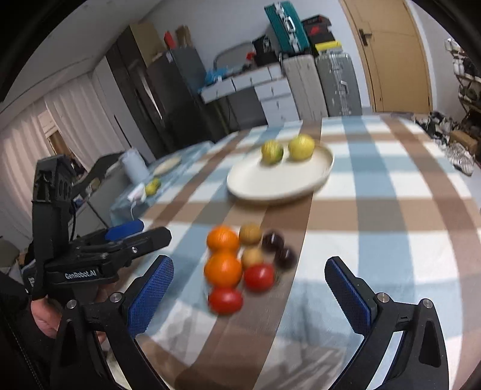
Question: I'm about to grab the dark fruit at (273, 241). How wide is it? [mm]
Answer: 26 millimetres

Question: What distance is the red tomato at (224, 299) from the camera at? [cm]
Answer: 16.3 centimetres

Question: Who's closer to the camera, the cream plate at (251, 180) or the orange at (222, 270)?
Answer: the orange

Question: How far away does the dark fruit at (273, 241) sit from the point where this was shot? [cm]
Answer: 20.9 centimetres

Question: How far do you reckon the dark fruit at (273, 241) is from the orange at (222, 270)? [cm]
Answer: 6.6 centimetres

